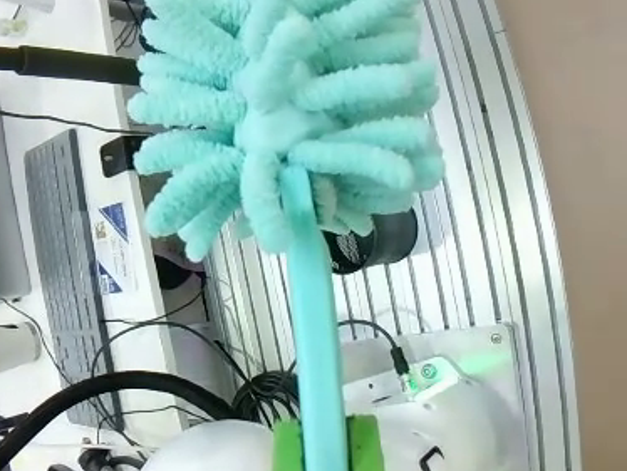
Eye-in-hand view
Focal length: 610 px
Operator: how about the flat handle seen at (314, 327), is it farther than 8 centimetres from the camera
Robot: yes
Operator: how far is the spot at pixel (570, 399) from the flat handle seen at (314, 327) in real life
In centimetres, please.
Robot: roughly 50.2 centimetres
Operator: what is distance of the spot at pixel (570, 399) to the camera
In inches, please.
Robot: roughly 21.1 inches
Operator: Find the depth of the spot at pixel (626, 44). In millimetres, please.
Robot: roughly 377 millimetres
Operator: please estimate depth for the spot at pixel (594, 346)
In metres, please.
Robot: roughly 0.415 metres
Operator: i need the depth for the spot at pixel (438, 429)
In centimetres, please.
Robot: roughly 47.6 centimetres
